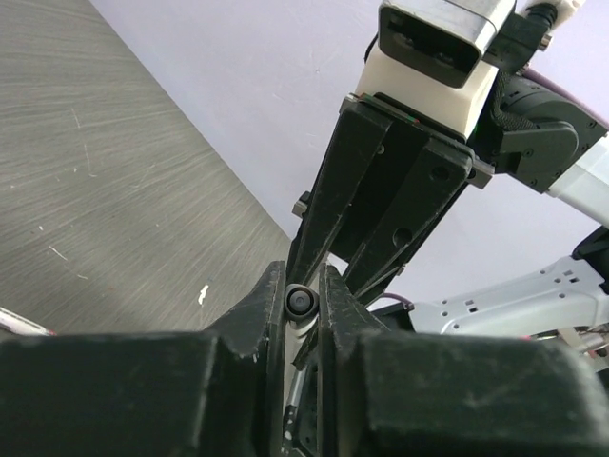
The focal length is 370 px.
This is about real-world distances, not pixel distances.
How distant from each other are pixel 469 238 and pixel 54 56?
68.9 cm

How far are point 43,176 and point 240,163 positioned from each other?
0.376 metres

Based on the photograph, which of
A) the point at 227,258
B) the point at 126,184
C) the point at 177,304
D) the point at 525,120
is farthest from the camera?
the point at 227,258

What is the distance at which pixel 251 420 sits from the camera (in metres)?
0.065

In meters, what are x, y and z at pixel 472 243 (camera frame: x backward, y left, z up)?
(-0.691, -0.311, -0.025)

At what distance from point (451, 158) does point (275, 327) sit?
11.2 cm

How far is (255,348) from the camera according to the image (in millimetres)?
67

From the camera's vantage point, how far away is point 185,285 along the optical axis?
0.397m

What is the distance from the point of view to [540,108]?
0.235 m

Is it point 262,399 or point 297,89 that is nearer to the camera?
point 262,399

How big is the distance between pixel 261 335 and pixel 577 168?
0.283m

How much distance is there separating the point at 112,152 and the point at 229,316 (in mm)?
406

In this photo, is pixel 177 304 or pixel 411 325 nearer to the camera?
pixel 177 304

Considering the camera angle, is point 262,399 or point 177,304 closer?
point 262,399

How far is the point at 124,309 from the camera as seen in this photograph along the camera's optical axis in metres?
0.320

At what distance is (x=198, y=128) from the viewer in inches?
25.53

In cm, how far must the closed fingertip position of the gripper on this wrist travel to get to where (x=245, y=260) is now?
37.9

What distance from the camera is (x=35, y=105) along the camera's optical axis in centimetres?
37.2

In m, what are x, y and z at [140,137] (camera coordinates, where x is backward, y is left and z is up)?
(-0.487, 0.216, 0.121)

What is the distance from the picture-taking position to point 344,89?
0.627m

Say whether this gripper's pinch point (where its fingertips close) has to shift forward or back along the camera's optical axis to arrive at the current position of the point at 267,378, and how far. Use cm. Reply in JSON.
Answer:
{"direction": "back", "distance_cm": 7.4}

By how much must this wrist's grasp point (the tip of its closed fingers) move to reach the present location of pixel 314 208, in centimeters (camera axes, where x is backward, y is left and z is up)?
(-3.1, -0.7, 2.7)

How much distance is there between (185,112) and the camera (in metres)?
0.636

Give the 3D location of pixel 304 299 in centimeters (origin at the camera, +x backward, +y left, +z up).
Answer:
(-12.5, 0.0, -2.3)

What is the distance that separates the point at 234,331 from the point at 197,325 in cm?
32.1

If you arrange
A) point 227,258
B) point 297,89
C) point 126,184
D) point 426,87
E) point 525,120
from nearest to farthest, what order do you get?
point 426,87 < point 525,120 < point 126,184 < point 227,258 < point 297,89

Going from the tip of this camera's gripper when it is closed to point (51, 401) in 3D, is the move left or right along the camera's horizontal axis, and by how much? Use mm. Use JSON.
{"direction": "left", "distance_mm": 19}
